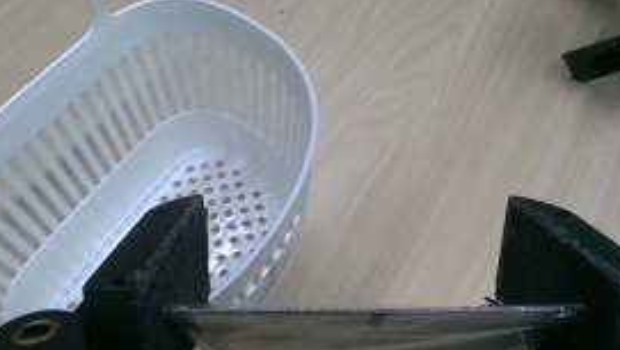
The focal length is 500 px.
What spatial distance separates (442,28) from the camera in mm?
367

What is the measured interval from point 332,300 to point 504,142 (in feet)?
0.497

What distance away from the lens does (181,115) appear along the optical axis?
0.275 m

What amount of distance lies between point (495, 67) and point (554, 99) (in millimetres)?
45

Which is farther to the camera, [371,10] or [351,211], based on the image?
[371,10]

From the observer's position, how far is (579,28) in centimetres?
37.4

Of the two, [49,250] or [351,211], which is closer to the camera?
[49,250]

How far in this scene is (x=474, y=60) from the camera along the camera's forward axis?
35.1cm

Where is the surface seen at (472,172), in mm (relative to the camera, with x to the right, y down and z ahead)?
(98, -1, 300)

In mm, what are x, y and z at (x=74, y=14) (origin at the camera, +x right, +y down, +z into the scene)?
(-171, -116, 364)

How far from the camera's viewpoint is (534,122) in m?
0.323

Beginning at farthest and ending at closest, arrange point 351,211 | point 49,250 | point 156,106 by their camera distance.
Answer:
point 351,211 > point 156,106 > point 49,250

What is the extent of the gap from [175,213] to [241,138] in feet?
0.636

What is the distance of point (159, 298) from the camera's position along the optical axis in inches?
2.91

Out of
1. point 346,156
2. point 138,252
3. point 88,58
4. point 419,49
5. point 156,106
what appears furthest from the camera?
point 419,49

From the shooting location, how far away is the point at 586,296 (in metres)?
0.074

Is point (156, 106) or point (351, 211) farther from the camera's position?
point (351, 211)

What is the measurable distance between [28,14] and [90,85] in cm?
19.7

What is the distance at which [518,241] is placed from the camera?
0.320 ft

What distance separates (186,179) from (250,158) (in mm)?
39

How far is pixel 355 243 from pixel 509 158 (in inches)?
4.49

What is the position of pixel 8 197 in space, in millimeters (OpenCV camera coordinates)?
(-124, 9, 203)

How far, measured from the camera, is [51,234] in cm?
23.4
